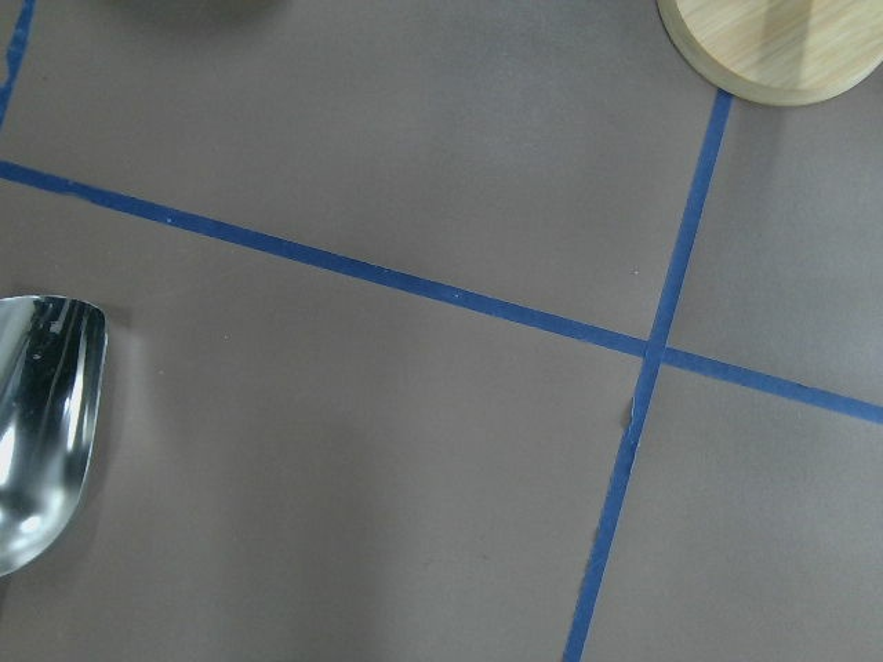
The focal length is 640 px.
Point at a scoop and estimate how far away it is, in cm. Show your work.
Location: (53, 337)
Edges: (53, 297), (53, 541)
Size in the image = 541 - 297 = 244 px
Actual size ~ 13.1 cm
Distance = focal length * actual size / size in the image = 640 * 13.1 / 244 = 34.4 cm
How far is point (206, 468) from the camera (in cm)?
36.1
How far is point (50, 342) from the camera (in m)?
0.345
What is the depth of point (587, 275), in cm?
36.8
